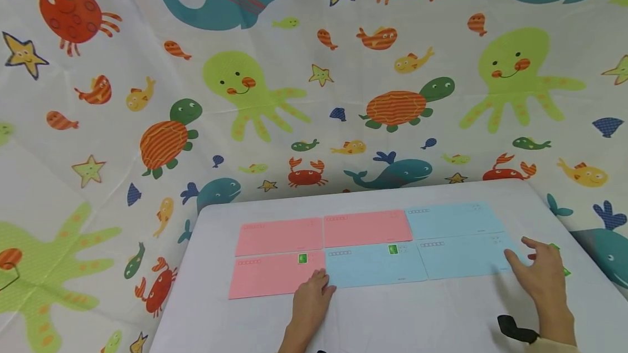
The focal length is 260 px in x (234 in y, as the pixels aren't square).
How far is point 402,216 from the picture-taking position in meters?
0.714

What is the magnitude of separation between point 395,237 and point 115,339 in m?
0.656

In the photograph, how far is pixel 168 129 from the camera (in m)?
0.666

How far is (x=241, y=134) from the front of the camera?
734mm

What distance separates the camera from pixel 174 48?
566 millimetres

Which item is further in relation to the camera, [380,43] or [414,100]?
[414,100]

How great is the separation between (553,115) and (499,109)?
0.409 ft

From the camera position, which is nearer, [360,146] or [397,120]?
[397,120]

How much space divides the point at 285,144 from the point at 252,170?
151mm

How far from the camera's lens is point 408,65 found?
0.572m

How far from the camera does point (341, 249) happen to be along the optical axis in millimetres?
682

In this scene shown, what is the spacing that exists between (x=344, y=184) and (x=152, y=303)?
654 millimetres

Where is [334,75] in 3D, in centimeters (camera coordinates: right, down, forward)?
(4.9, -26.0, 60.9)

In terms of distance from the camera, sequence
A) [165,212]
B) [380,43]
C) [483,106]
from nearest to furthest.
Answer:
[380,43] → [483,106] → [165,212]

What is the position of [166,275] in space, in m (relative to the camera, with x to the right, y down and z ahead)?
(-0.390, 0.292, 0.706)

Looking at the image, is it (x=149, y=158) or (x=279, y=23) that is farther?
(x=149, y=158)

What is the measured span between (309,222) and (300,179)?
21.8cm

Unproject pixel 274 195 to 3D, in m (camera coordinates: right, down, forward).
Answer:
(-0.139, 0.075, 0.935)

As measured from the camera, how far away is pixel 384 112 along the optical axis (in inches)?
26.22

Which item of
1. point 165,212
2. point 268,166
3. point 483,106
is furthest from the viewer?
point 268,166

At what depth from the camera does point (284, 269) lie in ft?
2.106

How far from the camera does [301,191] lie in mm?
943

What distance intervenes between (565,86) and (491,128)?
0.163m
